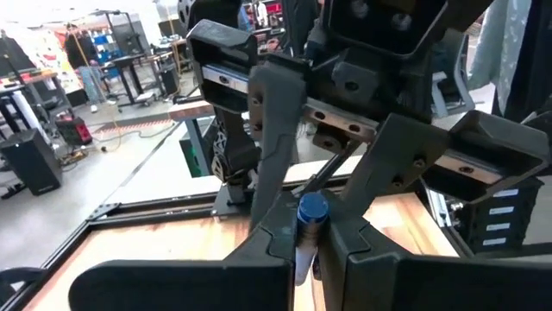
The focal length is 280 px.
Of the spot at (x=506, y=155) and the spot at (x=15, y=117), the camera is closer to the spot at (x=506, y=155).
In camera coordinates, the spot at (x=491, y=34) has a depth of 2317 mm.
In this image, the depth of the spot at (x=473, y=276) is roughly 35 mm.
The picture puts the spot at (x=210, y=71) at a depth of 161 mm.
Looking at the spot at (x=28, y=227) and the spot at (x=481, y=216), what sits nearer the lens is the spot at (x=481, y=216).
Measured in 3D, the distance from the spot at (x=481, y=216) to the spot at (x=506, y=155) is 569 mm.
